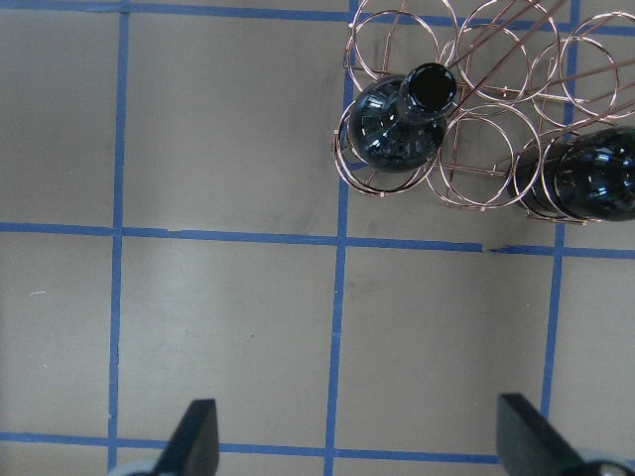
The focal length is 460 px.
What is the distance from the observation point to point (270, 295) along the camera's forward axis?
50.4 centimetres

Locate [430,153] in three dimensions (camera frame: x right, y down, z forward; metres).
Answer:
(0.078, -0.060, 0.336)

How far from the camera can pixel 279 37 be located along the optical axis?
485mm

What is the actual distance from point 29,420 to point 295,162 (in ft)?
1.370

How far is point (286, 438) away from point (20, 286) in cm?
34.0

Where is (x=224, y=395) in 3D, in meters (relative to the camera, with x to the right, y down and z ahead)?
(-0.110, 0.179, 0.512)

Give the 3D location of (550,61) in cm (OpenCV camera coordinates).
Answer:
(24.1, -18.4, 48.6)

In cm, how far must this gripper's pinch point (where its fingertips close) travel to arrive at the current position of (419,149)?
21.5

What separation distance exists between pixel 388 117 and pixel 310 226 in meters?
0.208

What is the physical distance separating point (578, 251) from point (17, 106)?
62.8 centimetres

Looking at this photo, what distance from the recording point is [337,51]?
487mm

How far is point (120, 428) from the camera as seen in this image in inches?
20.23

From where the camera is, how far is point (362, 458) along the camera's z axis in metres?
0.517

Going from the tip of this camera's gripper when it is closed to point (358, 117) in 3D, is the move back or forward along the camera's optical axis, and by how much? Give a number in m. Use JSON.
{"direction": "forward", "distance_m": 0.174}

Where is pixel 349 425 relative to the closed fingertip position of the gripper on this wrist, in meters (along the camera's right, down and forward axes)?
(0.019, 0.154, 0.354)

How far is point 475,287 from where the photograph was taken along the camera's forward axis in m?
0.503

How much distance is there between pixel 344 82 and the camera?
48.8 cm

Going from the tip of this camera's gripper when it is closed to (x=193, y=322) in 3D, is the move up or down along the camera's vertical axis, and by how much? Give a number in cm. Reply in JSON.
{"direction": "down", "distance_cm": 3.7}

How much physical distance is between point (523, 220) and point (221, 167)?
0.332 meters

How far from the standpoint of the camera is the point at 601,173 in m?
0.333

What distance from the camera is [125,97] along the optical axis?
0.489 metres

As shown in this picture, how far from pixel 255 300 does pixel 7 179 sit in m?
0.299
